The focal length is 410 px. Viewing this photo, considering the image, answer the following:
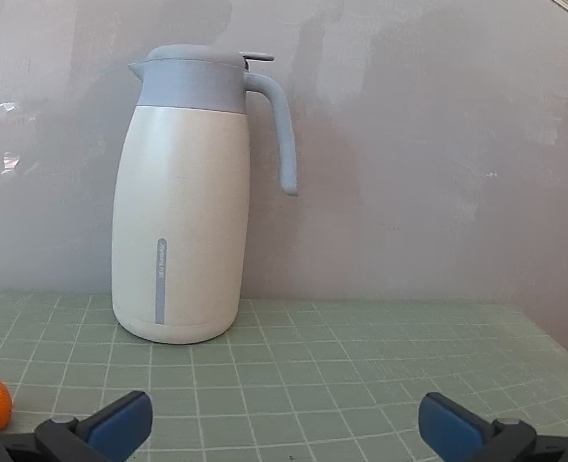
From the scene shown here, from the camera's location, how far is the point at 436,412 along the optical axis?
0.106 m

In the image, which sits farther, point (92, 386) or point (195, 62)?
point (195, 62)

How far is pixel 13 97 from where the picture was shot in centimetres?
38.0

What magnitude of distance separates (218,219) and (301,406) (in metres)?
0.171

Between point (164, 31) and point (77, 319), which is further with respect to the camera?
point (164, 31)

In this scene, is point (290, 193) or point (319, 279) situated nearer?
point (290, 193)

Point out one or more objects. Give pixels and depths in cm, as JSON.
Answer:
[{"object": "table", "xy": [351, 393], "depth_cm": 32.6}]

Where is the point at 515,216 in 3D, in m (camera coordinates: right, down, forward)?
(0.361, -0.034, 0.577)

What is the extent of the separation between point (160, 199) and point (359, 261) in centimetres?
28.4

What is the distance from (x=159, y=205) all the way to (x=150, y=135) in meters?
0.061

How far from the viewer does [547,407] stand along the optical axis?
325mm

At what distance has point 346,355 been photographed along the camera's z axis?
1.271 feet

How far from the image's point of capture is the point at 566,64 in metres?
0.535

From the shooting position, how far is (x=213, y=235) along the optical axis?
1.157 feet

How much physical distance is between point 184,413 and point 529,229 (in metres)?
0.587

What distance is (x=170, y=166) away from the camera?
1.091 feet

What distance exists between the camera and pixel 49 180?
414 millimetres

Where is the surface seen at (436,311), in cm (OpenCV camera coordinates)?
(20.8, 10.5, 52.7)
